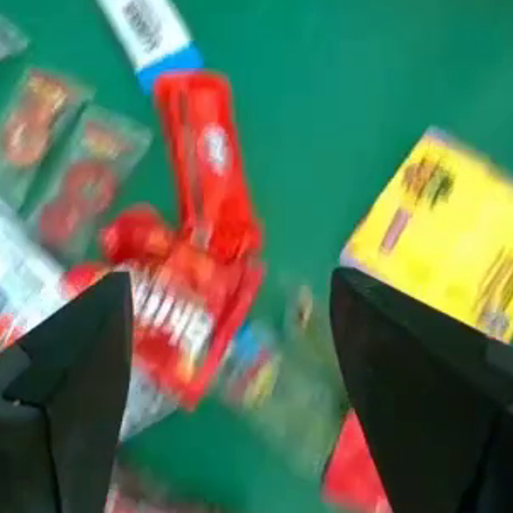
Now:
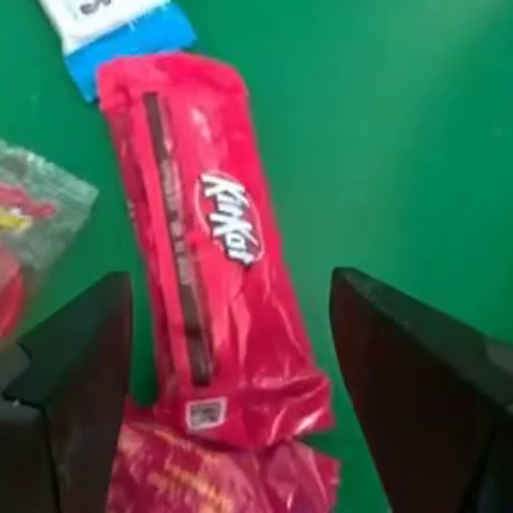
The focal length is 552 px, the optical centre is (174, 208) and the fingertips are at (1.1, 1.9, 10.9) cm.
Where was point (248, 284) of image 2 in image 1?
[222, 183]
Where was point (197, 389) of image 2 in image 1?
[198, 222]
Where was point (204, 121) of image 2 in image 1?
[206, 107]
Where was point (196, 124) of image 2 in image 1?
[202, 108]
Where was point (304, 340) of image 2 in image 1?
[249, 205]
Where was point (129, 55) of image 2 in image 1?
[170, 72]
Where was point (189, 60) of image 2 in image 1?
[200, 75]
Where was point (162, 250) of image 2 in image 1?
[182, 167]
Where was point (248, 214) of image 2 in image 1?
[224, 152]
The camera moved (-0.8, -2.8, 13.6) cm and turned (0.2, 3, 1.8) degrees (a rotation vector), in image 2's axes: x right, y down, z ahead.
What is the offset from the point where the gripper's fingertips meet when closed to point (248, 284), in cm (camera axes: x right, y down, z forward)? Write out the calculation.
Same point in image 1: (222, 183)
Lens distortion: small
With the camera's turn undone = (222, 183) rotated by (-0.2, -3, -1.8) degrees = (192, 184)
Shift in y = 184 - 284 = -100 px
Pixels from centre = 184 - 208 = -24 px
Depth = (focal length * move down - pixels from centre * move ahead) / shift = (552 * (-2.8) - (-24) * 13.6) / (-100) = (-1545.6 - (-326.4)) / (-100) = -1219.2 / (-100) = 12.2 cm
Right of the camera = (x - centre x) * depth / focal length = (248 - 174) * 12.2 / 552 = 1.6 cm
Down from the camera = (y - centre y) * depth / focal length = (284 - 208) * 12.2 / 552 = 1.7 cm
From the fingertips = (right, down, depth) - fingertips = (1.6, 1.7, 12.2) - (1.1, 1.9, 10.9) = (0.5, -0.2, 1.3) cm
If I closed now, would that point be between the fingertips? maybe
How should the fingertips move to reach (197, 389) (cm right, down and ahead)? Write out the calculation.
Same point in image 1: (198, 222)
Lens distortion: small
With the camera's turn undone = (198, 222) rotated by (-0.2, -3, -1.8) degrees = (170, 224)
Shift in y = 224 - 389 = -165 px
Pixels from centre = 224 - 208 = 16 px
Depth = (focal length * move down - pixels from centre * move ahead) / shift = (552 * (-2.8) - 16 * 13.6) / (-165) = (-1545.6 - 217.6) / (-165) = -1763.2 / (-165) = 10.7 cm
Right of the camera = (x - centre x) * depth / focal length = (197 - 174) * 10.7 / 552 = 0.4 cm
Down from the camera = (y - centre y) * depth / focal length = (389 - 208) * 10.7 / 552 = 3.5 cm
From the fingertips = (right, down, depth) - fingertips = (0.4, 3.5, 10.7) - (1.1, 1.9, 10.9) = (-0.7, 1.6, -0.2) cm
If I closed now, would that point be between the fingertips? maybe
